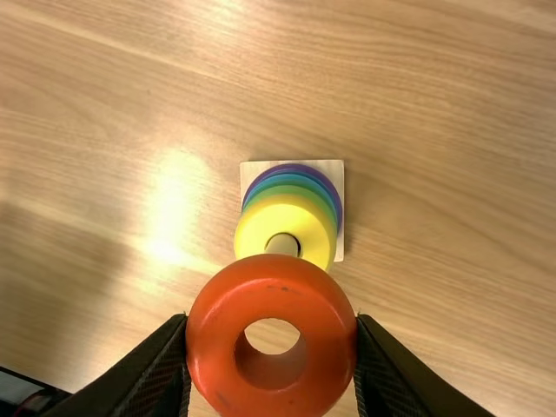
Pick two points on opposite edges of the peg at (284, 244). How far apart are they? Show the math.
True span: about 1.4 cm
Edge pixels: (267, 242), (299, 246)
Apparent span = sqrt((299 - 267)^2 + (246 - 242)^2) = 32 px
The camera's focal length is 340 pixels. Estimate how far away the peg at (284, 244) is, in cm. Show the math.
Distance = focal length * true span / apparent span = 340 * 1.4 / 32 = 14.9 cm
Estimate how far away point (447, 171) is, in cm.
27.8
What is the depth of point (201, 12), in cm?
27.5
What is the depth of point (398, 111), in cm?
27.4
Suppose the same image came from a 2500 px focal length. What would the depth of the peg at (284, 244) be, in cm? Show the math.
Distance = focal length * true span / apparent span = 2500 * 1.4 / 32 = 109.4 cm
